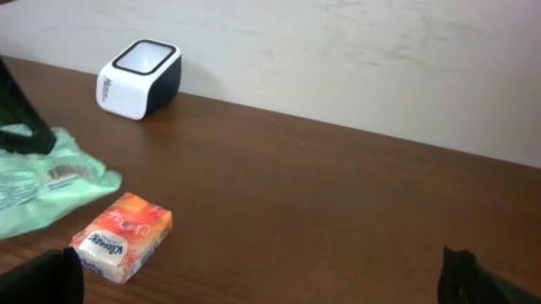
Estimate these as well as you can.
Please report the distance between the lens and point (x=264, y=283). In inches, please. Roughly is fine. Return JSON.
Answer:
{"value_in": 12}
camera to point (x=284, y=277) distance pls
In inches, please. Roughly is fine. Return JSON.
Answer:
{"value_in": 13}
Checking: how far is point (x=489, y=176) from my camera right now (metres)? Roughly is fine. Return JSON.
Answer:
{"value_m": 0.56}
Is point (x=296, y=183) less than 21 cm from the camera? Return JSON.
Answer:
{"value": false}
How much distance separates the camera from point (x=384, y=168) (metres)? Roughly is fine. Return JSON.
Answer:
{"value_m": 0.53}
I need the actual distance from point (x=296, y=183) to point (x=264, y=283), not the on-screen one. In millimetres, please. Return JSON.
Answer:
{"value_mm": 165}
